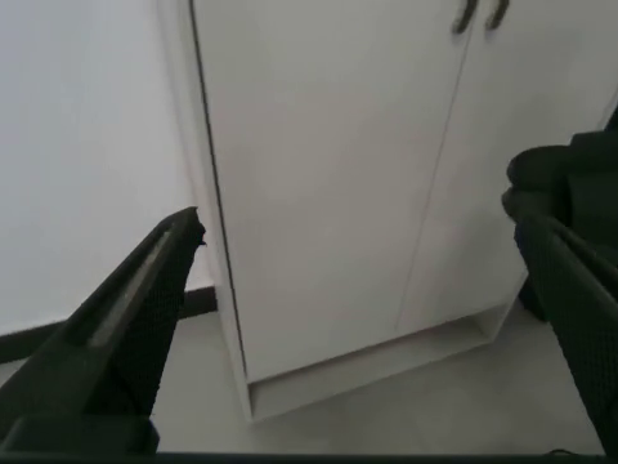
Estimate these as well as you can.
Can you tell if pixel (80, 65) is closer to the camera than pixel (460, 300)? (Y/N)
Y

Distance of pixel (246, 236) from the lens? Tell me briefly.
Roughly 494 millimetres.

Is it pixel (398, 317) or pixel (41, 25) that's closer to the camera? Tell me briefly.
pixel (41, 25)

